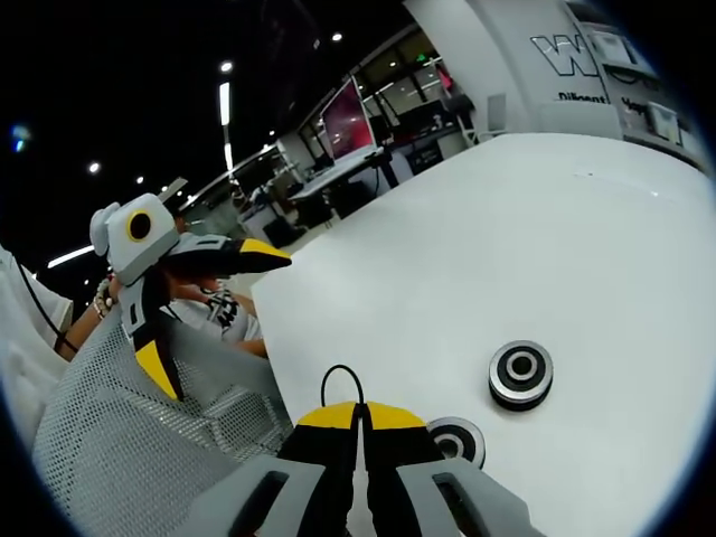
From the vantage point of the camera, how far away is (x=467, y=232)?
27.9 centimetres

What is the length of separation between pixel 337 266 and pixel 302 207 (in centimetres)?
343.3

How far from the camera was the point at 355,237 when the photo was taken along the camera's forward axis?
0.43 metres

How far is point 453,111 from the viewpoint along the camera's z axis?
1740 millimetres

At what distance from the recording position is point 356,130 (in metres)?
0.59

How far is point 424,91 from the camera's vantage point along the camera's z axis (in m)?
2.43

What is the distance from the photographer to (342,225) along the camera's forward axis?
528mm

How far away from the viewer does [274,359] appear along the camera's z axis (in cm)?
25.0

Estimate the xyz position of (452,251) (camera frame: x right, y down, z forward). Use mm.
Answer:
(108, -40, 263)

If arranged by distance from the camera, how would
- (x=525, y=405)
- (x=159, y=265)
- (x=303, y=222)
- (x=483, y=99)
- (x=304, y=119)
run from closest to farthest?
1. (x=525, y=405)
2. (x=159, y=265)
3. (x=483, y=99)
4. (x=303, y=222)
5. (x=304, y=119)

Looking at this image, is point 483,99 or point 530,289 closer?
point 530,289

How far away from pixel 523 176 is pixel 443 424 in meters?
0.46

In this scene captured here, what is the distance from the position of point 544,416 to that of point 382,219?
412 mm

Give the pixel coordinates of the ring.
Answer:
(341,387)

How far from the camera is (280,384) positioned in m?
0.21

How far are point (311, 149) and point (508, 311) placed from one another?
18.866 feet

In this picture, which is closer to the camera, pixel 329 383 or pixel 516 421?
pixel 516 421

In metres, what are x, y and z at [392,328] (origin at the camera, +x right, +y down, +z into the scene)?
(0.028, 0.039, 0.212)
